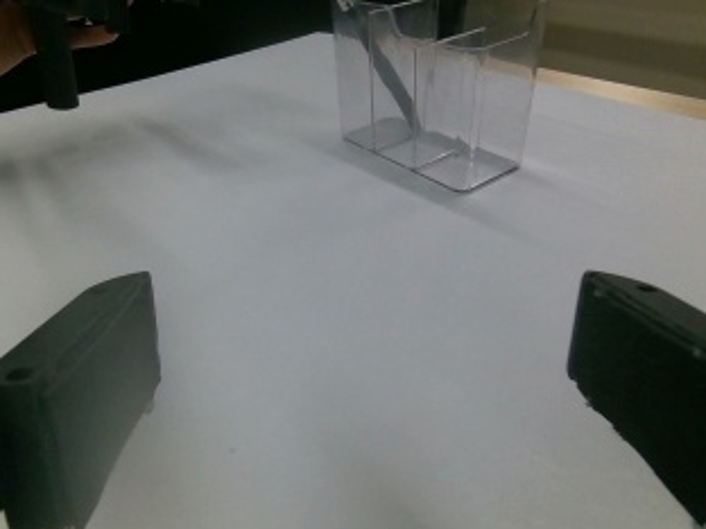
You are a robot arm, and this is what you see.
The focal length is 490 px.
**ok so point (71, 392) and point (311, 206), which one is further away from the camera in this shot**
Point (311, 206)

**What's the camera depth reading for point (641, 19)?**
128.9 cm

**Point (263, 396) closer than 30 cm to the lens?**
Yes

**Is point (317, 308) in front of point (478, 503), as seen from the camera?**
No

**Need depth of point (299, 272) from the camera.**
25.1 cm

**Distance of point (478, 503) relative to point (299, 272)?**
13.7 cm

